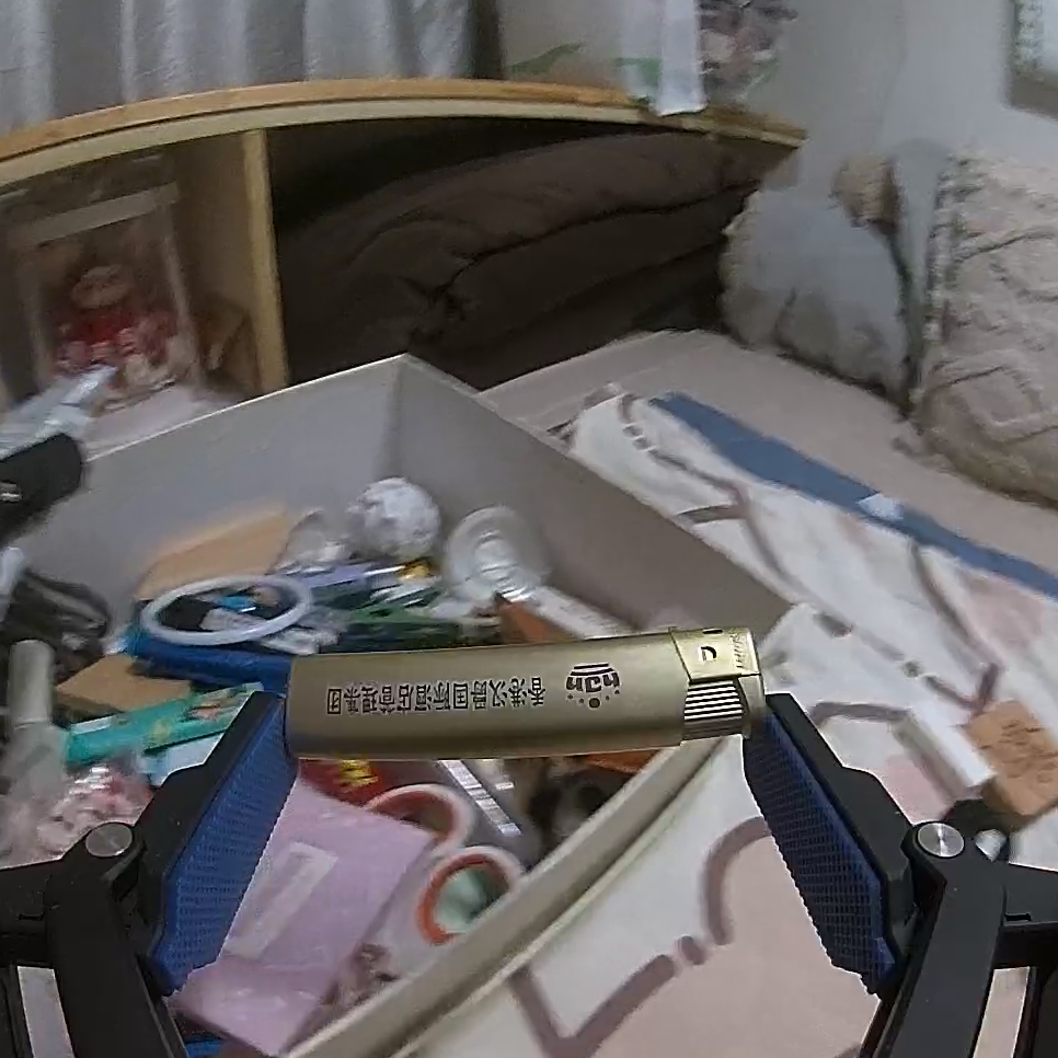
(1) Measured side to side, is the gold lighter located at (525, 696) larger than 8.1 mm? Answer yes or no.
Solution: yes
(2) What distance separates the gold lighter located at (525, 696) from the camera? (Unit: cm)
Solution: Roughly 10.6 cm from the viewpoint.
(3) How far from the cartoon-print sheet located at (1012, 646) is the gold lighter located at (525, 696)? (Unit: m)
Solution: Straight line: 0.412 m.
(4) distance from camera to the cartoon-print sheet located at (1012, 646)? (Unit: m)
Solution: The camera is 0.357 m from the cartoon-print sheet located at (1012, 646).
